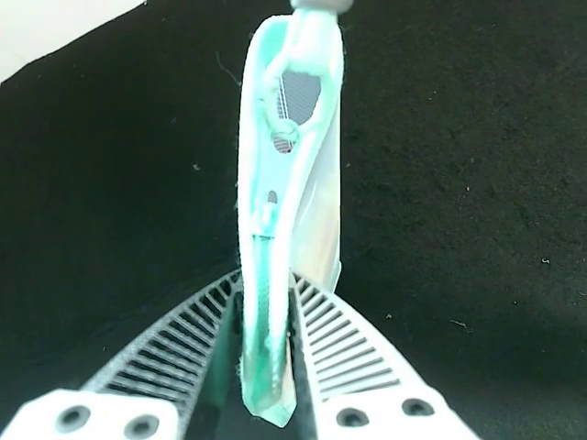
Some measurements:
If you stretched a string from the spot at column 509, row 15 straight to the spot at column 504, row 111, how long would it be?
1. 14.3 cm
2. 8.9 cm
2.

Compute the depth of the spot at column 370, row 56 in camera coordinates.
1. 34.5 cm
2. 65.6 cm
1.

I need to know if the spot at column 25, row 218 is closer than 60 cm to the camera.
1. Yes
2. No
1.

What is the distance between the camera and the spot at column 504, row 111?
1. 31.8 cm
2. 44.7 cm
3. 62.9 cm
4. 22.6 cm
1.

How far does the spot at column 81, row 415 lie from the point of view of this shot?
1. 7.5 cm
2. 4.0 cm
1.

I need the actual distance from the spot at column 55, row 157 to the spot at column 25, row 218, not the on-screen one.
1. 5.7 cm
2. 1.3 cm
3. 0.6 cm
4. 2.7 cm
1.

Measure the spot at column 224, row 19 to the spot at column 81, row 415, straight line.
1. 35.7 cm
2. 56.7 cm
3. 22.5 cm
1.

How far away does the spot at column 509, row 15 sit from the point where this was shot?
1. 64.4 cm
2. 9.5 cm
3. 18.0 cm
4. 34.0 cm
4.

